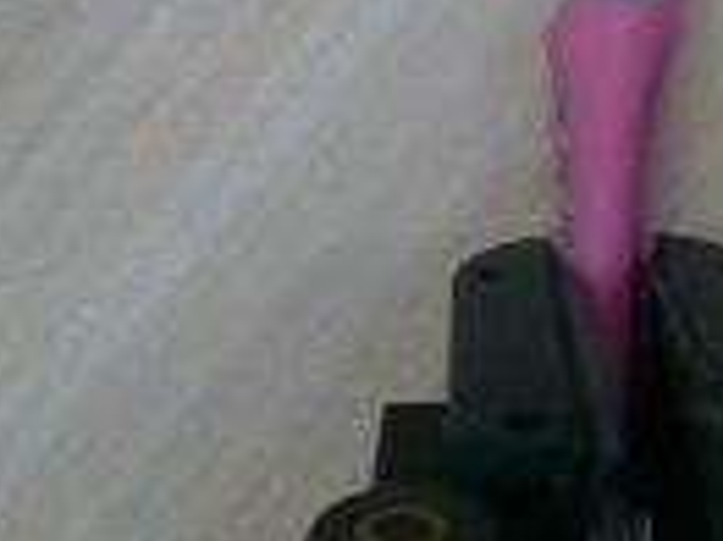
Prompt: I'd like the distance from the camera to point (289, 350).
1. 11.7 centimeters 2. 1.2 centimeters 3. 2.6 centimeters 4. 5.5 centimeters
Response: 1

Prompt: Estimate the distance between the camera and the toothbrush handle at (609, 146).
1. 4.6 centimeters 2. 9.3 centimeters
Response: 2

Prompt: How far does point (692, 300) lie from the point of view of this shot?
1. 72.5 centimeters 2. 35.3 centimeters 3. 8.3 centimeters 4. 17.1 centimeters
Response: 3

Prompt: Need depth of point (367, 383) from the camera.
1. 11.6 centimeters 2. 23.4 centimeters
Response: 1

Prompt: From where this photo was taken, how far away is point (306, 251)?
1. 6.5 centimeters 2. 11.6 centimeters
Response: 2

